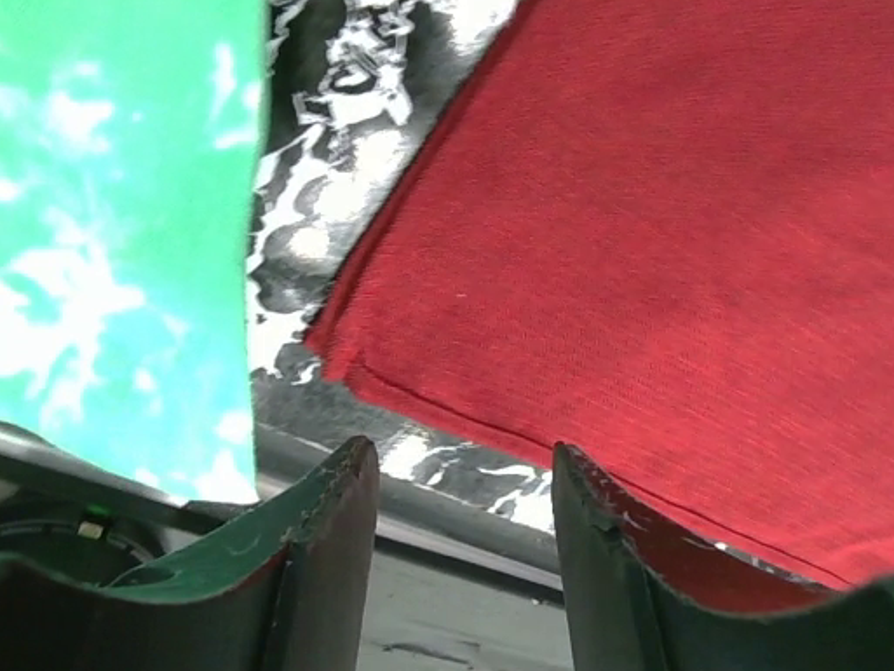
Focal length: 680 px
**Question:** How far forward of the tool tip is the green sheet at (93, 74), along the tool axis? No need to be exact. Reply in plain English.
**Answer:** That'd be 0.05 meters.

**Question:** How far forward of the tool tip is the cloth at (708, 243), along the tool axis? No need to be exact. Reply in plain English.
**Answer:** That'd be 0.09 meters.

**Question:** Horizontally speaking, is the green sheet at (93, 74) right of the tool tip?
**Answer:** No

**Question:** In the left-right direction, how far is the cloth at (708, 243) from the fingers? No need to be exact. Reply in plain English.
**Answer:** Just about 0.08 meters right.

